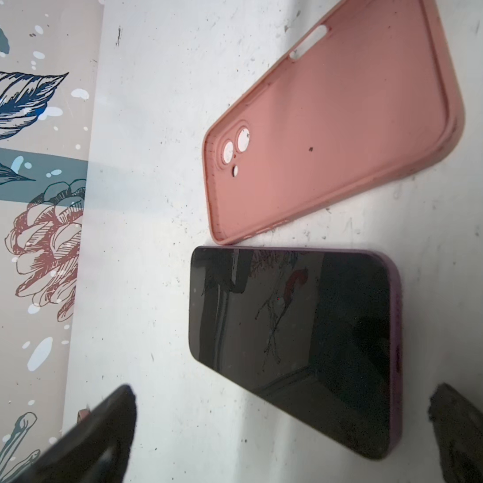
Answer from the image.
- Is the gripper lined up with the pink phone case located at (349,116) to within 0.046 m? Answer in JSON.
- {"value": false}
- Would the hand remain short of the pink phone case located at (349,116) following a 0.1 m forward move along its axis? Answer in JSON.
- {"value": false}
